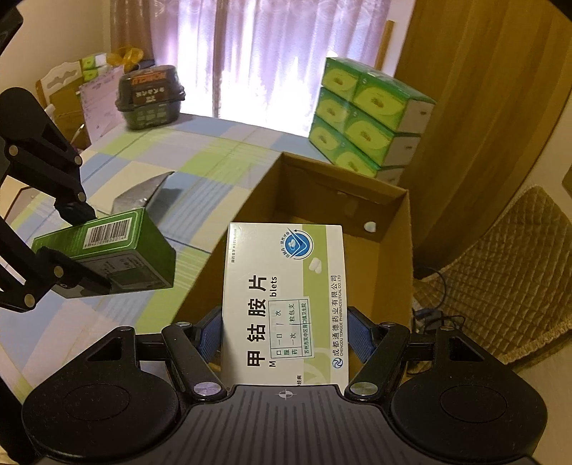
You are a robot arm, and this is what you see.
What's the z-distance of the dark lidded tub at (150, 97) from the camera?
0.589 metres
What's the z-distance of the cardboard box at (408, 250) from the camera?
0.311 metres
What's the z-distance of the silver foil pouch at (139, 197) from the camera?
0.418 metres
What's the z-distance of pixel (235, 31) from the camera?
1.137 metres
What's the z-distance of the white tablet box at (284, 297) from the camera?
0.136 metres
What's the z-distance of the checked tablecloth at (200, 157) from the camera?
0.597 metres
